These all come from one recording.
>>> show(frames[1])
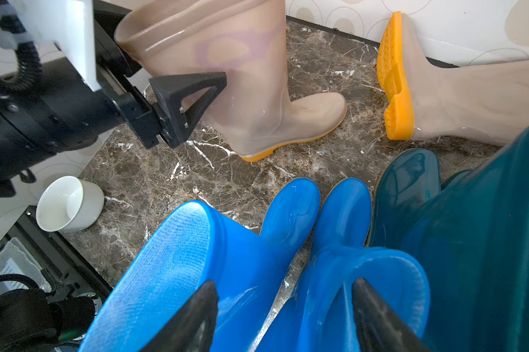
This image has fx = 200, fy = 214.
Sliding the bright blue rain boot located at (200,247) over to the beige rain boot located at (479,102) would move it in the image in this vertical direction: up.
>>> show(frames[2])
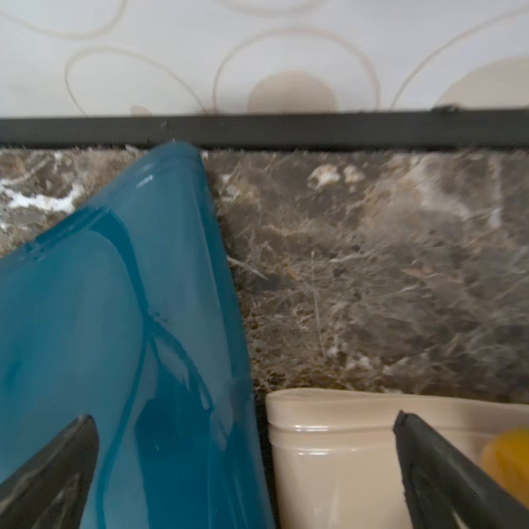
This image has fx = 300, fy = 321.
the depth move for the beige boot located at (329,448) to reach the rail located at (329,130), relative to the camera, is farther
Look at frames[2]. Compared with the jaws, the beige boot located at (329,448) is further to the right in the image.
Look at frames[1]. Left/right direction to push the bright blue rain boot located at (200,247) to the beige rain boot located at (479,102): right.
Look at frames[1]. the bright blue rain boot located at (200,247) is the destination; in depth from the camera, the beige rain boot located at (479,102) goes closer
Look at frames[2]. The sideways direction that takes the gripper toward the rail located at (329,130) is right.
